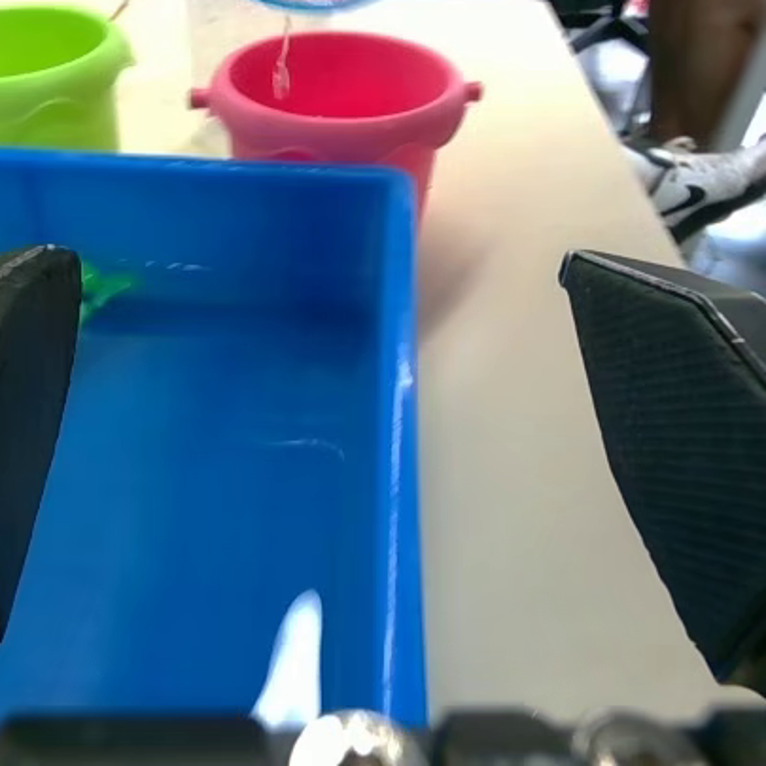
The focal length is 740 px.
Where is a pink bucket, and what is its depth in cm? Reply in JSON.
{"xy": [371, 99], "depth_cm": 36.8}
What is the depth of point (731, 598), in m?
0.07
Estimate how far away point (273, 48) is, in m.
0.35
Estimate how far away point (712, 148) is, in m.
1.28
